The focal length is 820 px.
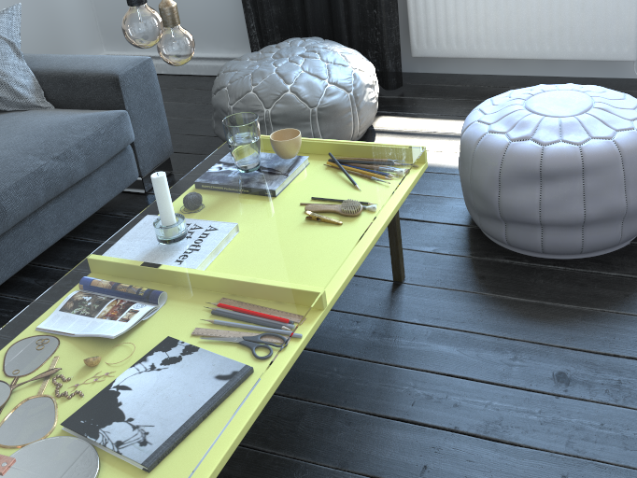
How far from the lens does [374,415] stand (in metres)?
1.95

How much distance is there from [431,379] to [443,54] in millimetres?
2071

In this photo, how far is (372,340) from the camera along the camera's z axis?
2181mm

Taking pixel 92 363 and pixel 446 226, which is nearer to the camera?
pixel 446 226

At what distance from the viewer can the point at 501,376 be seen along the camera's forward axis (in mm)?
1999

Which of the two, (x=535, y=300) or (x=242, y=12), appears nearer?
(x=535, y=300)

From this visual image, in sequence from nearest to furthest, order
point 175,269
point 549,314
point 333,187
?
1. point 549,314
2. point 175,269
3. point 333,187

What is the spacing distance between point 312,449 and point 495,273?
0.80 meters

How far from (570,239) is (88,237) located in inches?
63.1

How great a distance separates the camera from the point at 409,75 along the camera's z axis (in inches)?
153

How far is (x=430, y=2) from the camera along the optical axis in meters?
3.59

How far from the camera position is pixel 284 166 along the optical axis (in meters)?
11.9

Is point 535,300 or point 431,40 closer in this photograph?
point 535,300

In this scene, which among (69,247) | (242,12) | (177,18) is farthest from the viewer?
(242,12)

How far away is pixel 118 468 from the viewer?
10.8 m

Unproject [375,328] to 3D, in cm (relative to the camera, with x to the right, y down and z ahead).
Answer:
(15, 23, 222)

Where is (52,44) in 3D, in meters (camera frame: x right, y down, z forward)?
(-1.35, -0.99, 4.13)

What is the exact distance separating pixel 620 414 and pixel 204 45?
3.00 m

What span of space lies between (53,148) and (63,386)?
9.36 metres

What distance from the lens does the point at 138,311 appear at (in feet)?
38.3

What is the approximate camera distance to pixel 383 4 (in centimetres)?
348

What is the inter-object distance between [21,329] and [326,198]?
4806 mm

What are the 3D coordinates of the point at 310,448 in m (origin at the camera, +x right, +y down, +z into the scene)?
(-0.02, 0.46, 1.88)
